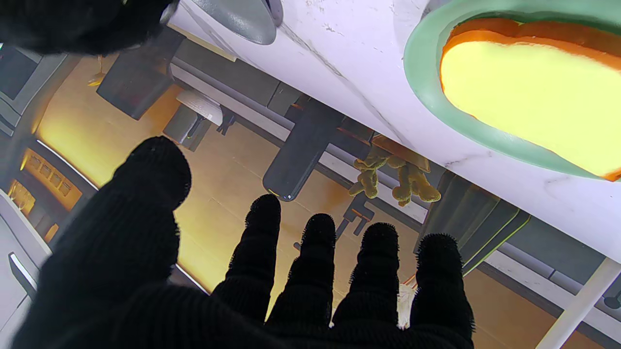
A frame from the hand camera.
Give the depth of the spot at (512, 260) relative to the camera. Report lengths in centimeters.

41.8 centimeters

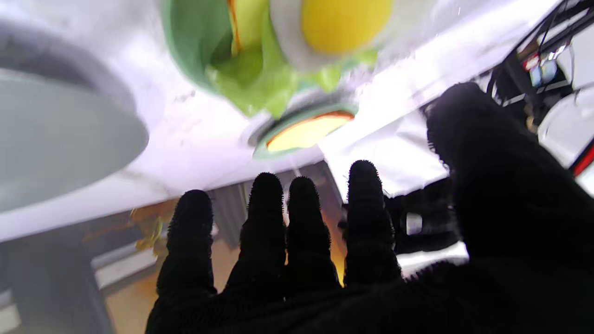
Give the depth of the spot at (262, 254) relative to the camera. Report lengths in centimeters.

10.4 centimeters

